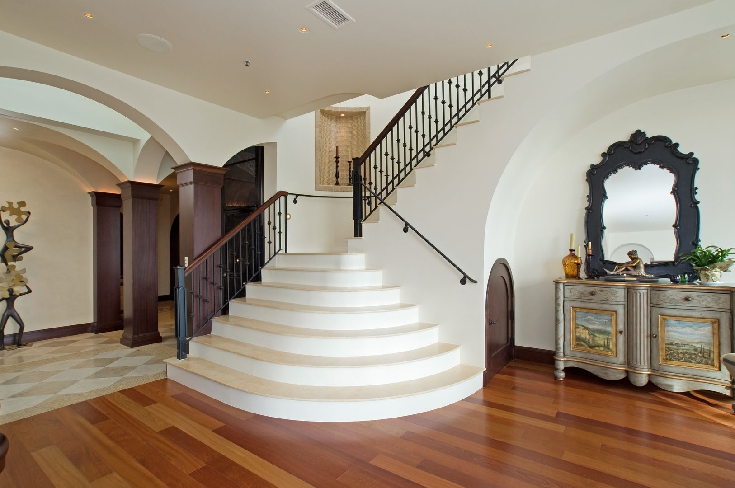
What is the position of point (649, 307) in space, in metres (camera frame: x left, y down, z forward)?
(-2.49, 0.56, 3.19)

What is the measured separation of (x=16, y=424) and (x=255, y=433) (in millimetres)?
1916

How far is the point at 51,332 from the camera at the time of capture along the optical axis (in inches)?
231

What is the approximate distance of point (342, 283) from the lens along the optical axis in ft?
13.4

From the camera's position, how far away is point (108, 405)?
310 cm

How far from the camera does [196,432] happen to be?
262cm

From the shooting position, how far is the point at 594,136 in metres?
3.88

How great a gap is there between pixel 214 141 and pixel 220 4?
84.4 inches

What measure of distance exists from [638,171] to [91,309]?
827 centimetres

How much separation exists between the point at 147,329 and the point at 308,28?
4752mm

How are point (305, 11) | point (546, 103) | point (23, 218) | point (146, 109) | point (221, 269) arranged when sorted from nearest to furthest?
point (305, 11) < point (546, 103) < point (146, 109) < point (221, 269) < point (23, 218)

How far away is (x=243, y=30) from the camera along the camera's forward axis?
2926 mm

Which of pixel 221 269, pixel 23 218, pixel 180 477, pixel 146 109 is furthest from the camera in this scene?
pixel 23 218

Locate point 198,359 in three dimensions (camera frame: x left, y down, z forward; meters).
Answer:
(1.76, 1.21, 3.76)

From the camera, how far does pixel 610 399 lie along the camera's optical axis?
311 centimetres

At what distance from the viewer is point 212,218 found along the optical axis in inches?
181

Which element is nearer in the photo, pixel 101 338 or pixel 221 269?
pixel 221 269

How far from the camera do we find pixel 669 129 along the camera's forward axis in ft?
11.6

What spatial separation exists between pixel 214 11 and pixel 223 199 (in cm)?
341

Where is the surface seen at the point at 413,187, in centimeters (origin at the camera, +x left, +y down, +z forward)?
(-52, -63, 405)

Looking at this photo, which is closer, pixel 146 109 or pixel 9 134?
pixel 146 109

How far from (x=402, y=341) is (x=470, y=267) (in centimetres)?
99

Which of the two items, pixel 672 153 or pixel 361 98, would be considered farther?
pixel 361 98
